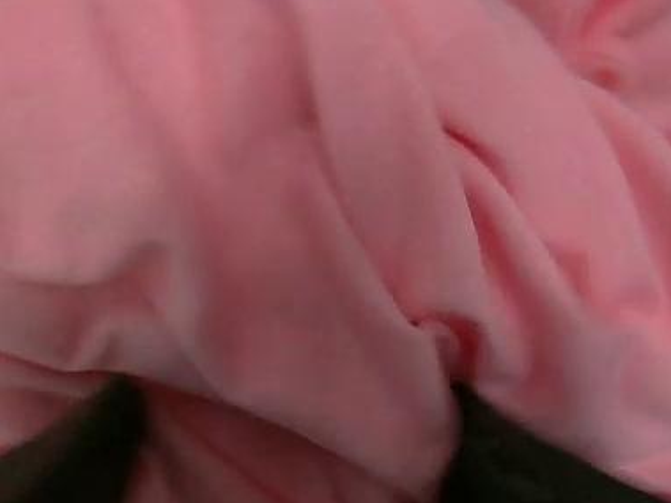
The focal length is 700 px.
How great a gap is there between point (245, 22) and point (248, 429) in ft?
0.254

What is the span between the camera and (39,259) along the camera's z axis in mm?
122

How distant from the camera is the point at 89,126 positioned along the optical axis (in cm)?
12.4

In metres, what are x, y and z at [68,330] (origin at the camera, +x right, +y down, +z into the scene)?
(-0.051, 0.015, 0.127)

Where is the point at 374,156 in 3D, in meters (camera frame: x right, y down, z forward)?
(0.007, -0.017, 0.128)

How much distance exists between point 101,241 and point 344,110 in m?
0.050

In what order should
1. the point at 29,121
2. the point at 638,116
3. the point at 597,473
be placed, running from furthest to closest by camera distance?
1. the point at 638,116
2. the point at 29,121
3. the point at 597,473

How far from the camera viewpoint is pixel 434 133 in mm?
130

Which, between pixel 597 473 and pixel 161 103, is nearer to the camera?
pixel 597 473

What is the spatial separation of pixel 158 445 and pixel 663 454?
0.340 feet

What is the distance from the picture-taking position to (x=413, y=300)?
5.07 inches

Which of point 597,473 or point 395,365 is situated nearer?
point 597,473

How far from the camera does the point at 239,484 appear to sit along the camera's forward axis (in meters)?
0.132

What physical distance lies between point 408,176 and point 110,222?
54 millimetres

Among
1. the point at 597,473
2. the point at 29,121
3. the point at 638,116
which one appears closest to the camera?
the point at 597,473

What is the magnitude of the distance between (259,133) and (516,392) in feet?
0.230

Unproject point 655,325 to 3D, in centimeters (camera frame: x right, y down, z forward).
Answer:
(6.4, 1.5, 14.4)

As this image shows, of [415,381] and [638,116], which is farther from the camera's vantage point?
[638,116]

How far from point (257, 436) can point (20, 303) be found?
5.2 centimetres

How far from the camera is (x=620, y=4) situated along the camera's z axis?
0.170 meters

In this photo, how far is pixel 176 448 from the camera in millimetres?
134

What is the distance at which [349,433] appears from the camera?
12.5 centimetres

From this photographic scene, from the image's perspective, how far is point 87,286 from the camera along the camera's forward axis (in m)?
0.125
